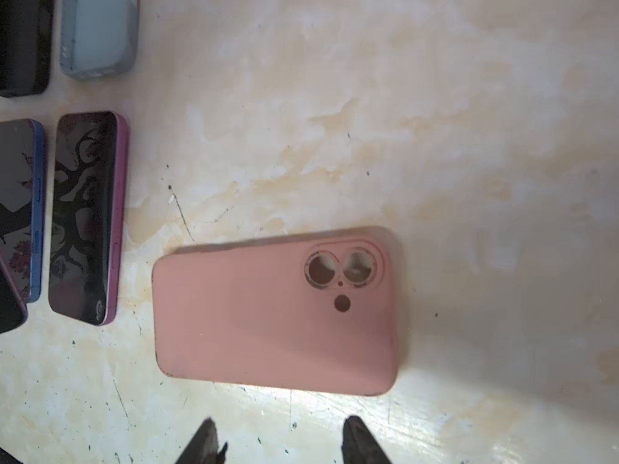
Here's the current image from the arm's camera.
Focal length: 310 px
Horizontally in the photo, is the path from the pink phone case at 266,319 to the black case at 31,76 to the right or to the left? Answer in JSON.
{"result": "left"}
The black case at 31,76 doesn't move. Which direction in the frame, up or down, does the pink phone case at 266,319 have to travel to reach it? Answer in JSON.
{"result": "up"}
How does the black case at 31,76 compare with the pink phone case at 266,319 in distance from the camera? Answer farther or closer. Answer in JSON.
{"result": "farther"}
width of the pink phone case at 266,319 more than 30 mm? Answer in JSON.
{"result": true}
